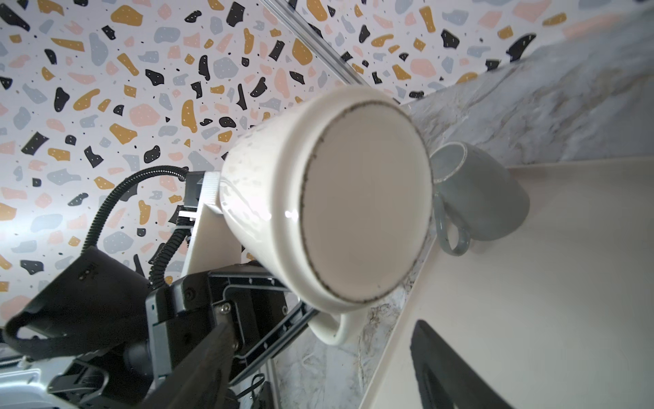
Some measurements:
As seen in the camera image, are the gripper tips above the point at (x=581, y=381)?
yes
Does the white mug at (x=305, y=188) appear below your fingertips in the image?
no
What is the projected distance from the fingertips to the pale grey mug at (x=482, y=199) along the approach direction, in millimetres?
153
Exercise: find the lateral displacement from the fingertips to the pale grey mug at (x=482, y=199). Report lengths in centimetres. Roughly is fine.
right: 16
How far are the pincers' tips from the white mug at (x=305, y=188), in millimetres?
63
